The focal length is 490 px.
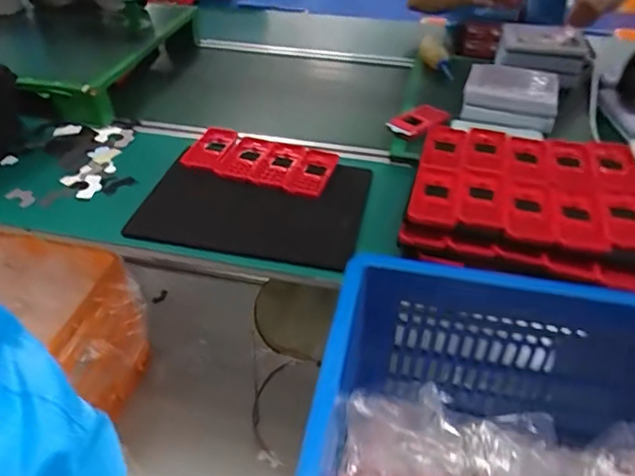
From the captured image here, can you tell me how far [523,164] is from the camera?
757 mm

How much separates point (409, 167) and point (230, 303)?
0.77 m

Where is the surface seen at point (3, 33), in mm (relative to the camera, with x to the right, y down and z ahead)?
(-819, -534, 1281)

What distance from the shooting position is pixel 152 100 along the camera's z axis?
1.36 metres

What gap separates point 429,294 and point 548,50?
643 mm

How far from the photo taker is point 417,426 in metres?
0.71

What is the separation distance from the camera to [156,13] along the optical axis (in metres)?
1.38

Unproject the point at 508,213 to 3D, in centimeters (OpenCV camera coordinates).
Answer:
(26.3, -3.4, 67.7)

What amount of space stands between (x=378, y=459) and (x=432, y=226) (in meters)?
0.36

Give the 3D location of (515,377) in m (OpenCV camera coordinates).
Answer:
(0.282, 0.198, 0.697)

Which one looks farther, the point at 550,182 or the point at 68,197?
the point at 68,197

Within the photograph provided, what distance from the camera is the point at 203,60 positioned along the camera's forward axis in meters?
1.29

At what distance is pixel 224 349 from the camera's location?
141.4 centimetres

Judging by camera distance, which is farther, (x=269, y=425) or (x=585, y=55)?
(x=269, y=425)

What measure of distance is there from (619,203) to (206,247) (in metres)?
0.58

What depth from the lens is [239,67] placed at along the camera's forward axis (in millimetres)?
1292

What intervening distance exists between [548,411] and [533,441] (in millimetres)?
47

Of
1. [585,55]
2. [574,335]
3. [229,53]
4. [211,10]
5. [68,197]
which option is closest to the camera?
[574,335]

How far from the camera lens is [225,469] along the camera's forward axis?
1198 mm

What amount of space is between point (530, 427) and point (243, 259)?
1.585 ft

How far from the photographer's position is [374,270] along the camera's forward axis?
0.62 meters

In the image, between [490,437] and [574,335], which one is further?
[490,437]

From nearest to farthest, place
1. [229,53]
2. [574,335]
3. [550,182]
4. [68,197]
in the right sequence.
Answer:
[574,335], [550,182], [68,197], [229,53]
